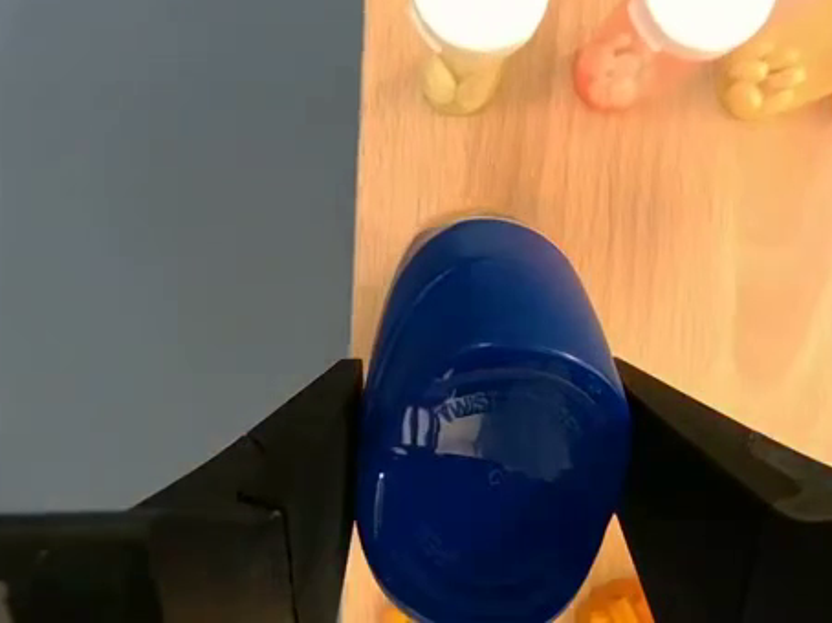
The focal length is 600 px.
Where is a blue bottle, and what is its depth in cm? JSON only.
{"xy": [488, 429], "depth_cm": 8.1}
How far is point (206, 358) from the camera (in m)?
0.32
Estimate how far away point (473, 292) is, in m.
0.09
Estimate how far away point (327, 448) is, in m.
0.07
